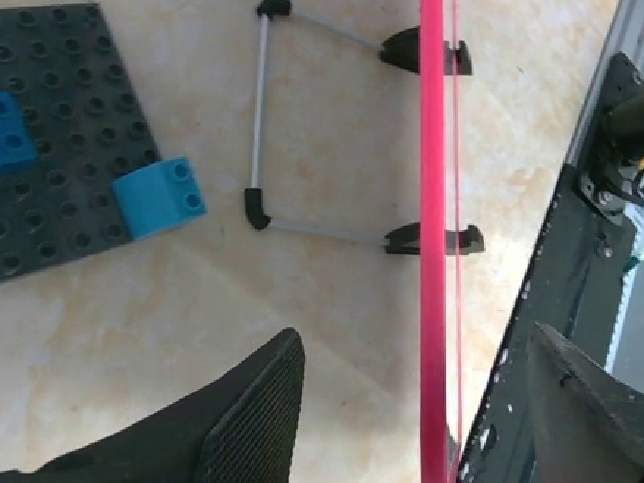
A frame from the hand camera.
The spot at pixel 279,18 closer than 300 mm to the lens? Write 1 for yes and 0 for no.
0

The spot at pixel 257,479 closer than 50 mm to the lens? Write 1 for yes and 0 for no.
0

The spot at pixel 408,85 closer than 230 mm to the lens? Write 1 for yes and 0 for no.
0

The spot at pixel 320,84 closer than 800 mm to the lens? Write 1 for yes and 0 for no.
1

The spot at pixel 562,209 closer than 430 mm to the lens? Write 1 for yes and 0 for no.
0

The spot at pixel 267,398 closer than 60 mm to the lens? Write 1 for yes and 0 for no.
0

